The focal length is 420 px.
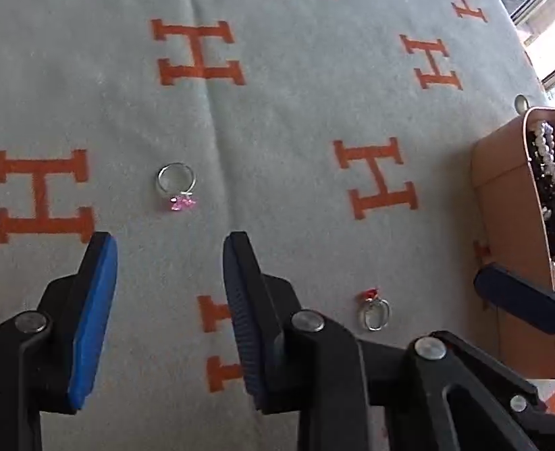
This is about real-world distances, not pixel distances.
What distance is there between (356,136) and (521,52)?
24.8 centimetres

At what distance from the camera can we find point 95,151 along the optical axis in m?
0.174

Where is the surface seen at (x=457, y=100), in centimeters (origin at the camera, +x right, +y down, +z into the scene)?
(13.4, -8.0, 27.2)

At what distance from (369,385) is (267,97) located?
0.551 feet

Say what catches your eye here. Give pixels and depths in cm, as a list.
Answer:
- pink stone [182,202]: 18.5 cm

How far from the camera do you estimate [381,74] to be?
0.248m

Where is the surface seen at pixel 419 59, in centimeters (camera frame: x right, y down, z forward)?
(10.6, -10.9, 26.7)

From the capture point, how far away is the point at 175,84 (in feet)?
0.641

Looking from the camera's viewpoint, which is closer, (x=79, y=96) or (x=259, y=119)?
(x=79, y=96)

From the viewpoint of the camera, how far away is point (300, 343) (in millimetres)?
84

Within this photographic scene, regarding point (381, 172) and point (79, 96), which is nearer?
point (79, 96)

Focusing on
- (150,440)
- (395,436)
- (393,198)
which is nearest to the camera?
(395,436)

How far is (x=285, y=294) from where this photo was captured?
0.101 meters

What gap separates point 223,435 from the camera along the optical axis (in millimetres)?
172

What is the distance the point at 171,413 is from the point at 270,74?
17.9 cm

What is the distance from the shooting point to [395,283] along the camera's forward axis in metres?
0.219

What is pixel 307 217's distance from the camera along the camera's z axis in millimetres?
207

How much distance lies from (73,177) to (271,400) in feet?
0.459
